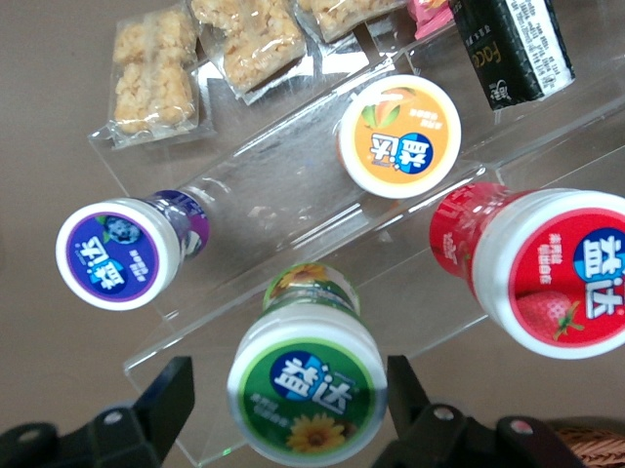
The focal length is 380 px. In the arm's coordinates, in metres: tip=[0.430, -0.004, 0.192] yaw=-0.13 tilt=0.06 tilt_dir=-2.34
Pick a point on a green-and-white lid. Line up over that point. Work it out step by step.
Green-and-white lid: at (307, 392)
Going straight down, the gripper lands at: (293, 363)
Gap right in the image ≈ 0.008 m
Gap up in the image ≈ 0.007 m (measured parallel to the ground, though from here the point appears below the landing spot)
Image right, in the arm's axes = (cos(yaw), sin(yaw)) = (cos(-0.13), sin(-0.13)) = (0.992, -0.130)
Image up, in the arm's axes = (-sin(yaw), cos(yaw)) = (0.130, 0.992)
Move = gap right * image right + gap up * image up = 0.008 * (0.992, -0.130) + 0.007 * (0.130, 0.992) = (0.009, 0.006) m
Goal = tip + move = (0.430, -0.004) + (0.009, 0.006) = (0.439, 0.002) m
Distance to move = sqrt(0.009^2 + 0.006^2) = 0.011 m
Lined up before moving (within 0.02 m)? 0.011 < 0.02, so yes
